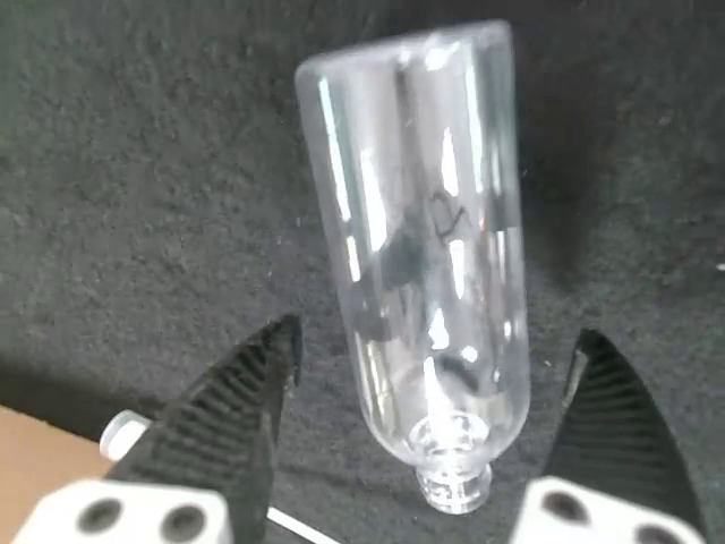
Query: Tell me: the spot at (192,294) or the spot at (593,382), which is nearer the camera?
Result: spot at (593,382)
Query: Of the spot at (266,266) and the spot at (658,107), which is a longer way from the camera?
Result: spot at (266,266)
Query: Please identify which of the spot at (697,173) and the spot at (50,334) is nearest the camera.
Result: spot at (697,173)
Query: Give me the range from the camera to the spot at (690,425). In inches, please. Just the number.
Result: 5.3
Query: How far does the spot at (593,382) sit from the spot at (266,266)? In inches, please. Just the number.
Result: 3.7
